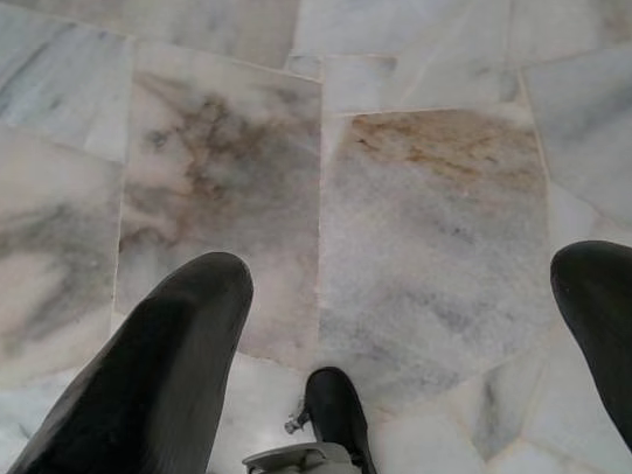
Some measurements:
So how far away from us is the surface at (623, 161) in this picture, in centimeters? Maybe 63.8cm.
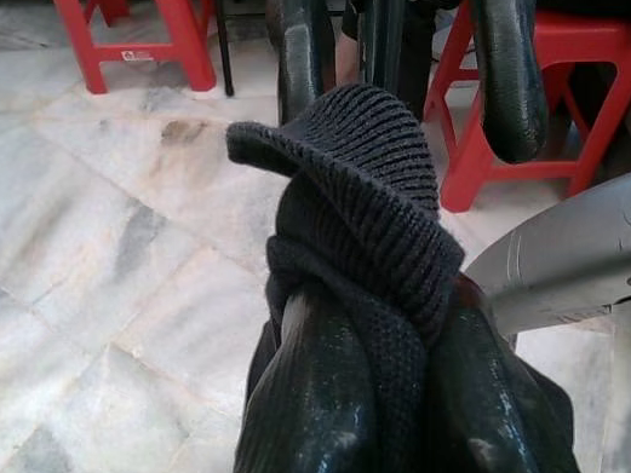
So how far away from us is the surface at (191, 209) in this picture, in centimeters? Maybe 114.3cm.
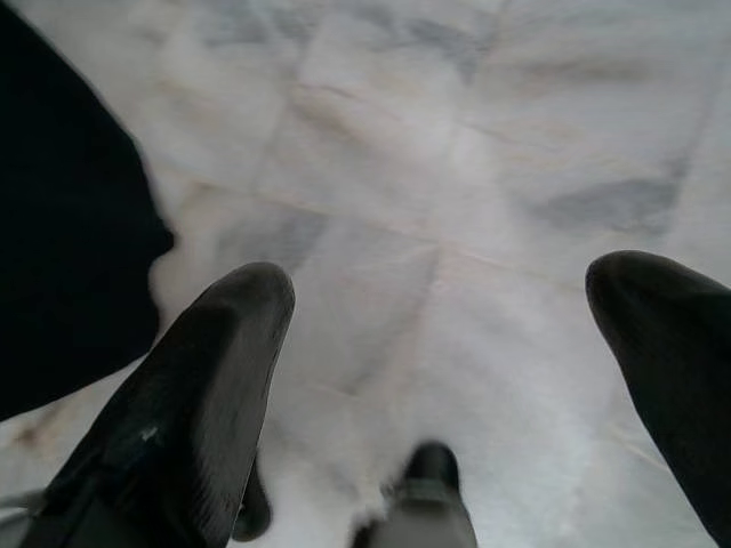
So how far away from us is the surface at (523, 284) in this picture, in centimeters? Maybe 64.1cm.
